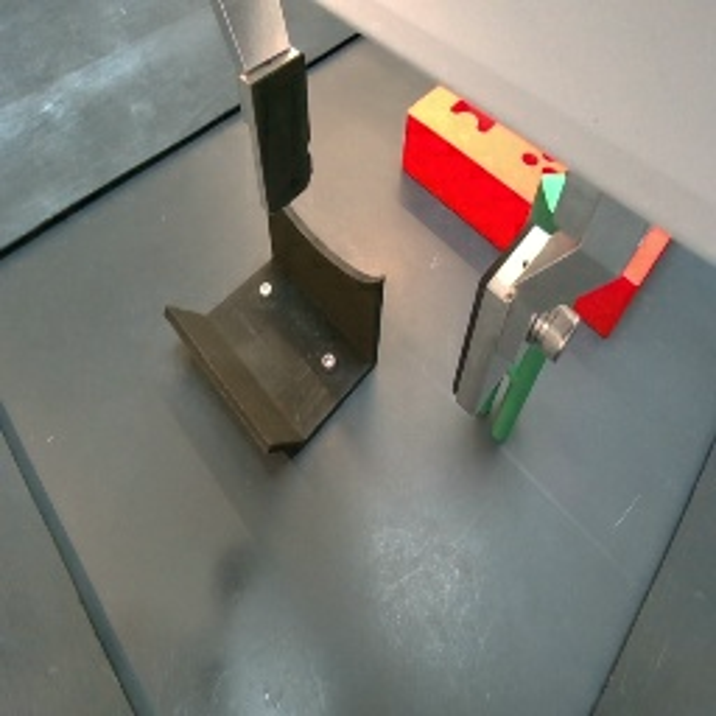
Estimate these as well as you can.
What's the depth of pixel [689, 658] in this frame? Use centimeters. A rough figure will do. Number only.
23
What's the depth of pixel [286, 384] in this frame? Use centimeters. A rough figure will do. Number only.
32
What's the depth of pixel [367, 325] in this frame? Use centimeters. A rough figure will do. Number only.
31
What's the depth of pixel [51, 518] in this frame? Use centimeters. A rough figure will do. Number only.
28
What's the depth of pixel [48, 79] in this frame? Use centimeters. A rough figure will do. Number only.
48
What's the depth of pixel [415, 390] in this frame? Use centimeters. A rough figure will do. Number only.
33
